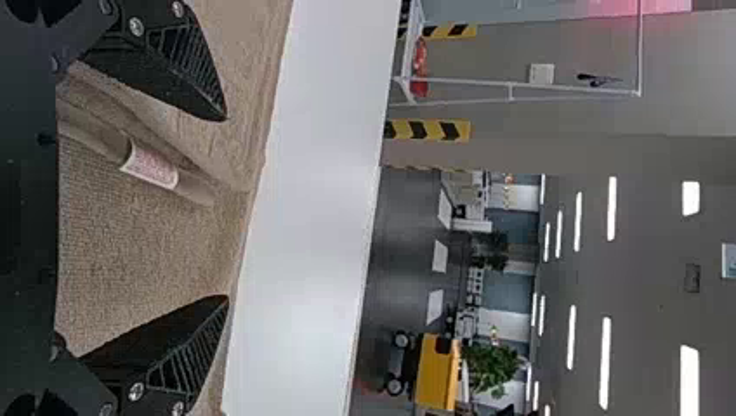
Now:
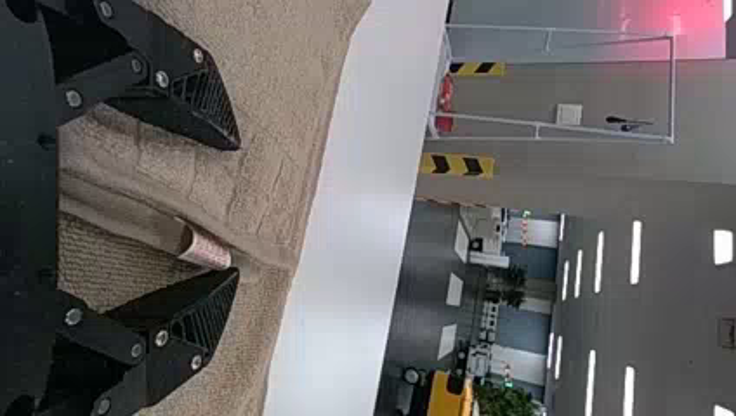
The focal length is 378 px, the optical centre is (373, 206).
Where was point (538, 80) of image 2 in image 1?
[511, 40]
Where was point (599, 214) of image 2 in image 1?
[575, 171]
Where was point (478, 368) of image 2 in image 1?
[466, 330]
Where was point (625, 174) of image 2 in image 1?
[597, 130]
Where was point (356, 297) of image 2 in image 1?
[324, 242]
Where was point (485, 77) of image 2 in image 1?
[458, 39]
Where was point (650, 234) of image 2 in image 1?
[625, 192]
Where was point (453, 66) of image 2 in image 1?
[426, 30]
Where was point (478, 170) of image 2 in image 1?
[455, 135]
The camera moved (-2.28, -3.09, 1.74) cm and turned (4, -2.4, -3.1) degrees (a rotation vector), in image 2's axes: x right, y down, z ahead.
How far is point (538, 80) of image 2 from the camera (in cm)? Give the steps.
In image 1: (511, 40)
Lens distortion: small
With the camera's turn undone = (511, 40) rotated by (-4, 2.4, 3.1) degrees = (533, 76)
Parallax in x = 533 - 538 = -5 px, too small to triangulate
Depth by eye ≈ 216.8 cm
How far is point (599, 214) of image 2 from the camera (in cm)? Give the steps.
In image 1: (575, 171)
Lens distortion: small
With the camera's turn undone = (575, 171) rotated by (-4, 2.4, 3.1) degrees = (596, 209)
Parallax in y = 209 - 214 = -5 px, too small to triangulate
Depth by eye ≈ 247.8 cm
